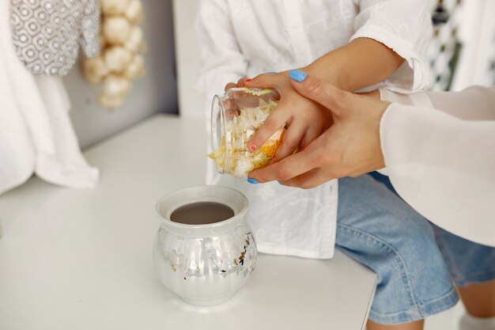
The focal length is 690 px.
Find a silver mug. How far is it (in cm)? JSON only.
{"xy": [204, 248], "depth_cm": 64.8}
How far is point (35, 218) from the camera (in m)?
0.86
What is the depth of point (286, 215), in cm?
81.7
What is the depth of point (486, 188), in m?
0.60
